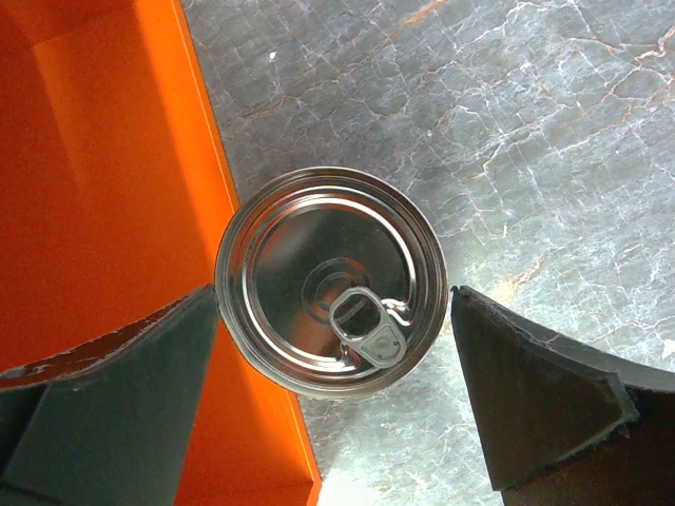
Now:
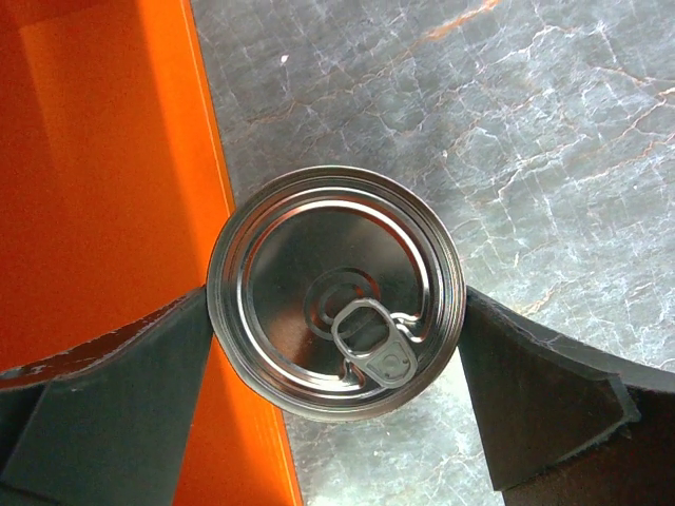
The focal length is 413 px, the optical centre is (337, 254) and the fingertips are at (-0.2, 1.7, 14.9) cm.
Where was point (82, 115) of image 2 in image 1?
[94, 125]
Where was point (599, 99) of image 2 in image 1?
[576, 69]
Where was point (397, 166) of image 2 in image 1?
[384, 148]
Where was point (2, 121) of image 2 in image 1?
[20, 133]
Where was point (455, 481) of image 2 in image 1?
[460, 448]
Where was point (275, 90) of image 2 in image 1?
[266, 85]
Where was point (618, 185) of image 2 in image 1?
[600, 151]
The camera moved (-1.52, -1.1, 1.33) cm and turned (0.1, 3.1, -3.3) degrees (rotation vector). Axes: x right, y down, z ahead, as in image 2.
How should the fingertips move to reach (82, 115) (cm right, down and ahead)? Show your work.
Match in image 1: (94, 125)
Lens distortion: small, but the point shifts too little to triangulate reliably
Estimated depth ≈ 24.8 cm
Right of the camera ≈ -15.5 cm
Down from the camera ≈ -8.5 cm
Offset = (right, down, depth) - fingertips = (-15.5, -8.5, 24.8) - (-0.2, 1.7, 14.9) = (-15.3, -10.2, 9.9) cm
Between the fingers? no
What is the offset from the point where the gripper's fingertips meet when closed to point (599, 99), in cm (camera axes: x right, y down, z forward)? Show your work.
Match in image 1: (576, 69)
Lens distortion: small
With the camera's turn undone = (576, 69) rotated by (-0.1, -3.1, 3.3) degrees = (557, 88)
Shift in x = 557 - 599 = -42 px
Pixels from centre = 557 - 337 = 220 px
Depth = (focal length * move right - pixels from centre * move ahead) / shift = (413 * (-1.52) - 220 * 1.33) / (-42) = (-627.76 - 292.6) / (-42) = -920.36 / (-42) = 21.9 cm
Right of the camera ≈ 14.1 cm
Down from the camera ≈ -8.3 cm
Offset = (right, down, depth) - fingertips = (14.1, -8.3, 21.9) - (-0.2, 1.7, 14.9) = (14.3, -10.0, 7.0) cm
Between the fingers? no
